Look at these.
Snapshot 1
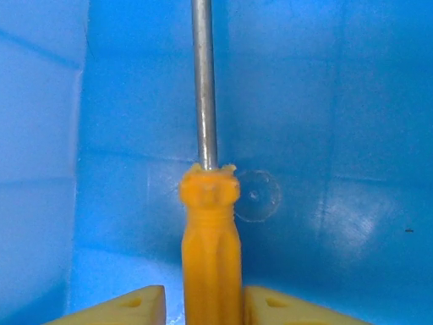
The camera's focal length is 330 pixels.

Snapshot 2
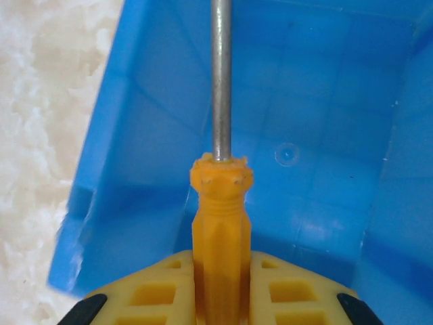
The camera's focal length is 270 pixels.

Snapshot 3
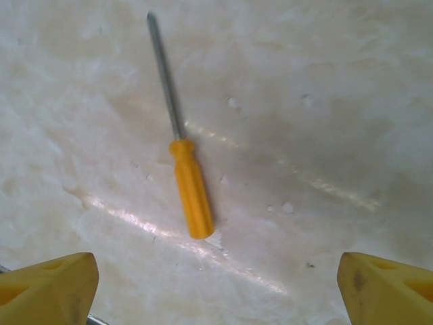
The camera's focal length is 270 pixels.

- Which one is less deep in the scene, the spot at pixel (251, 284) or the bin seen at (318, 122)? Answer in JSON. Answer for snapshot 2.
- {"estimate": "spot at pixel (251, 284)"}
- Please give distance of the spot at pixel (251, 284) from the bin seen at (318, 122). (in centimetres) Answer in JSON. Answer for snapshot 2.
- {"estimate_cm": 14.7}
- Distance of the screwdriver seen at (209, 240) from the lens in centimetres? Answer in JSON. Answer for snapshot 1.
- {"estimate_cm": 8.4}
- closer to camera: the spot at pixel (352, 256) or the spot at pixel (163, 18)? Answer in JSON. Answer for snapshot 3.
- {"estimate": "spot at pixel (352, 256)"}
